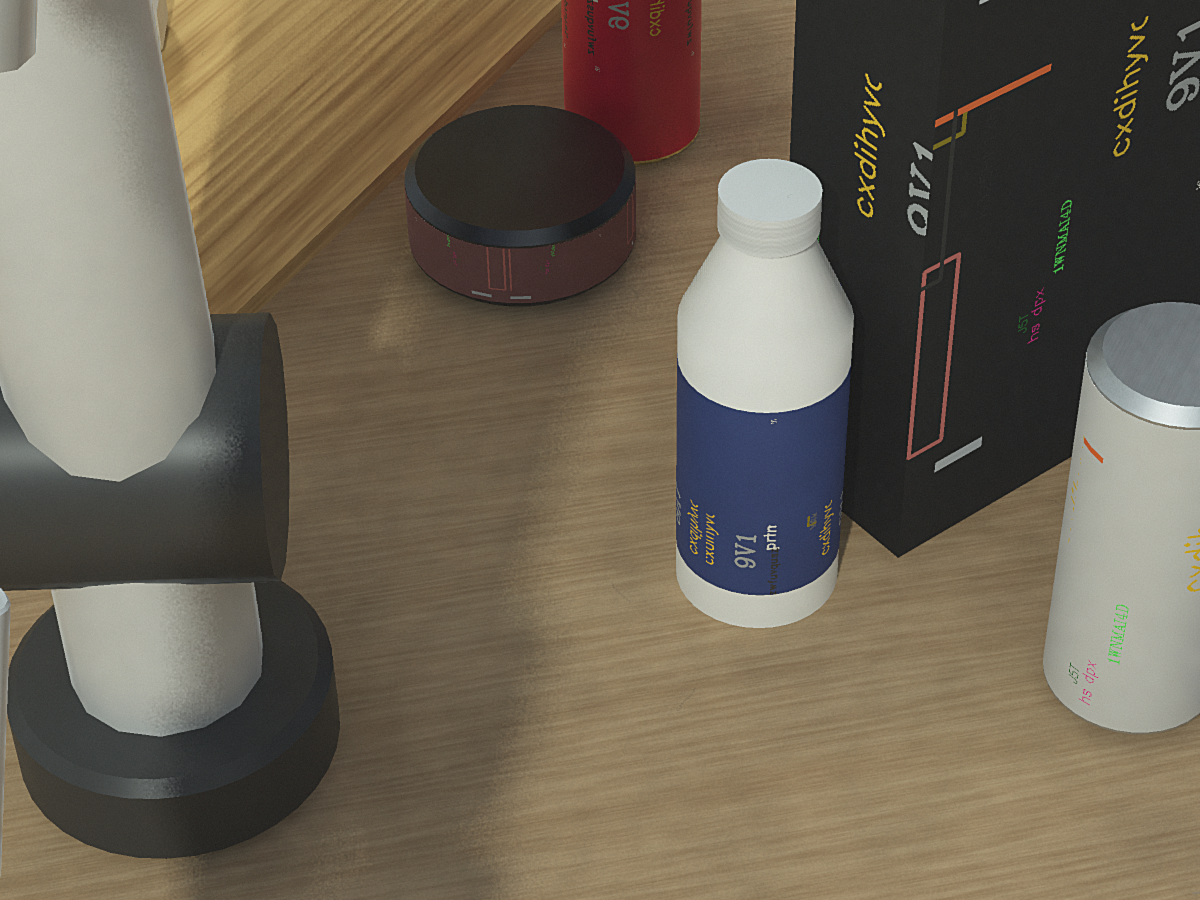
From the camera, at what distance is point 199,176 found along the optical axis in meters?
1.025

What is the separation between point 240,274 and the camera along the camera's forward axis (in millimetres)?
981

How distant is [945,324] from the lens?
0.821 meters

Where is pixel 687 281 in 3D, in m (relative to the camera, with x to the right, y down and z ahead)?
(0.032, -0.062, 0.987)

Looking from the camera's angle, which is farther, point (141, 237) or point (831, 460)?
point (831, 460)

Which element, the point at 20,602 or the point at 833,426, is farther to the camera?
the point at 20,602

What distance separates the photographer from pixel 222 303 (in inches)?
38.14

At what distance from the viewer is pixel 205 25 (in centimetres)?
110.1

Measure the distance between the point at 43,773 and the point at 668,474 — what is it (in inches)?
9.53

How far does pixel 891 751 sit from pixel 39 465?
27.6 centimetres

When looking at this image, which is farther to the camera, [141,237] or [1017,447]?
[1017,447]

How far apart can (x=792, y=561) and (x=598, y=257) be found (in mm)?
179

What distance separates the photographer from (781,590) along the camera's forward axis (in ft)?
2.779

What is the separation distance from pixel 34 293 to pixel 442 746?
0.762ft

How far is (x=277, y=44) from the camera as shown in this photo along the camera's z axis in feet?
3.577

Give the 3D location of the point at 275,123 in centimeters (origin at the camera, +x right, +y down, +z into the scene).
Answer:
(-12.7, -12.8, 105.0)

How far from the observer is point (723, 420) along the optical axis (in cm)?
80.2
